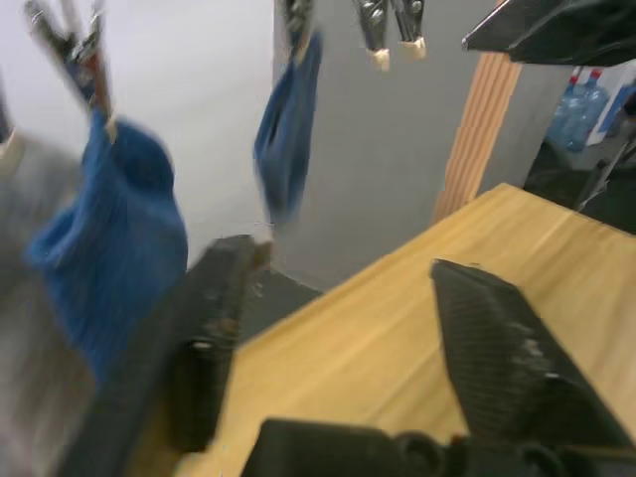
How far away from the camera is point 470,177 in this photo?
0.535 meters

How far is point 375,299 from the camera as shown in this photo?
36.7 centimetres

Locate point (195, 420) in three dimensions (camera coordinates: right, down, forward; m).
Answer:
(-0.022, 0.034, 0.073)

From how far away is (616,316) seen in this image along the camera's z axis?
0.335 meters

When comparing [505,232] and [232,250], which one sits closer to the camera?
[232,250]

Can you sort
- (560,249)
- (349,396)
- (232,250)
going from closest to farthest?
1. (232,250)
2. (349,396)
3. (560,249)

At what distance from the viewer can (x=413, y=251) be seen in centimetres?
42.8

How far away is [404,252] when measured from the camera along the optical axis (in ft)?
1.400

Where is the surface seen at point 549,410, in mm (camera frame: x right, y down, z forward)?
(41, 31, 68)

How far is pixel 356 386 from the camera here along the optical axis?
0.295 m

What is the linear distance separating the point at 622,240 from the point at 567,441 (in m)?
0.458

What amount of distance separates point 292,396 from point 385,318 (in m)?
0.109

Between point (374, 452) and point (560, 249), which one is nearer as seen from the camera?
point (374, 452)

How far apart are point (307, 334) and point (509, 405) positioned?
273 millimetres

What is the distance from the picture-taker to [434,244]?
438 millimetres

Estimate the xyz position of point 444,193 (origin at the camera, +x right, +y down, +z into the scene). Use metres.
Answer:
(0.213, -0.072, 0.644)

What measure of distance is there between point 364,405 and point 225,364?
237mm

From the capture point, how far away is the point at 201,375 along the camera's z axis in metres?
0.069

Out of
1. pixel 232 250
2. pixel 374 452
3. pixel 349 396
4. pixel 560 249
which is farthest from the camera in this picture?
pixel 560 249

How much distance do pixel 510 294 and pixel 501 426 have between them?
0.084 ft

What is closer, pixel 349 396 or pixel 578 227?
pixel 349 396

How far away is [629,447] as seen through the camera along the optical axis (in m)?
0.061
